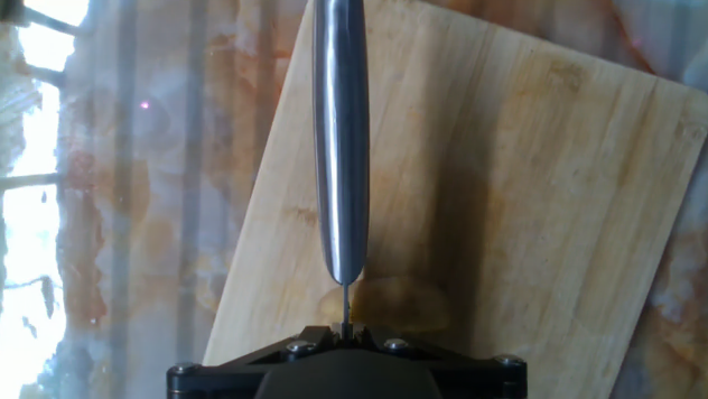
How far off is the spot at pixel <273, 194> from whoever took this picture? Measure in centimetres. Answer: About 28.4 cm.
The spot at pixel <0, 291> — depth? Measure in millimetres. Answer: Estimated at 305 mm.
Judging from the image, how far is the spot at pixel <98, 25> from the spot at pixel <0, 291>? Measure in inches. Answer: 6.6 in
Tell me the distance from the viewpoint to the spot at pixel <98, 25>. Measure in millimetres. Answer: Maybe 290 mm.
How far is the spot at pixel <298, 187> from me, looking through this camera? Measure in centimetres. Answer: Estimated at 28.4 cm.
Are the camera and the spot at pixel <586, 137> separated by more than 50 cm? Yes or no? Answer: no
